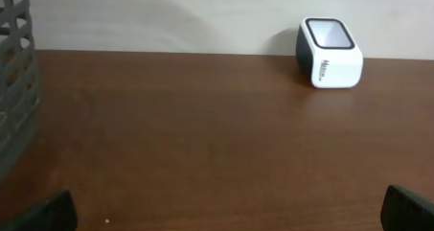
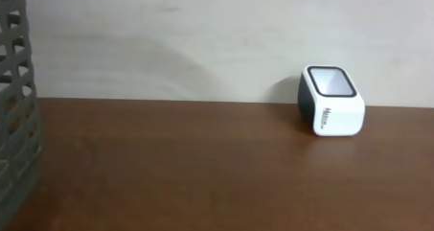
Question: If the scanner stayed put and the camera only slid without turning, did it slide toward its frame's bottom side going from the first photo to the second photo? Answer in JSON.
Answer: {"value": "no"}

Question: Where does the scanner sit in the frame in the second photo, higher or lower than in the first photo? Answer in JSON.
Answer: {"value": "lower"}

